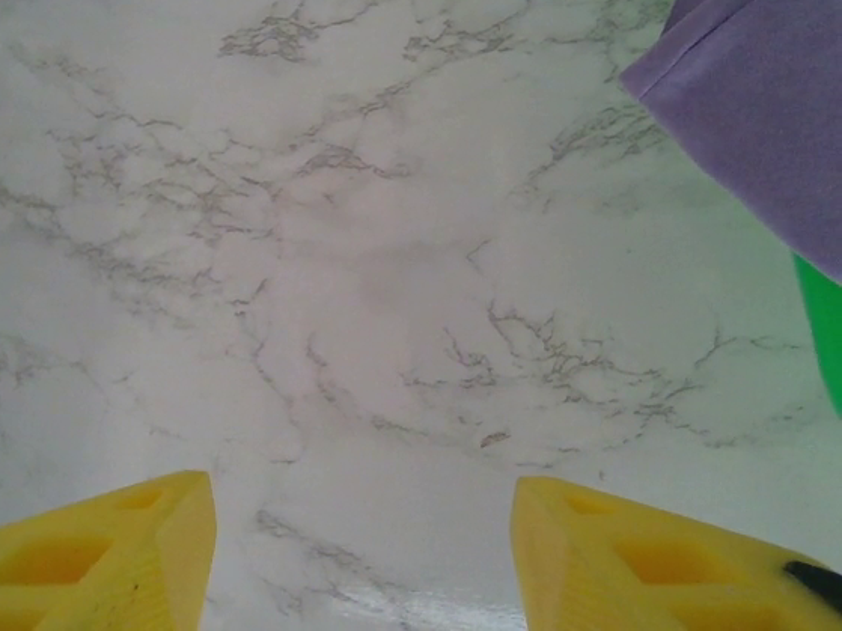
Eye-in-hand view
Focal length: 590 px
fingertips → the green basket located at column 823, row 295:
0.13 metres
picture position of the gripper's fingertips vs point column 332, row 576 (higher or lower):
higher
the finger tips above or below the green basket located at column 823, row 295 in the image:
below
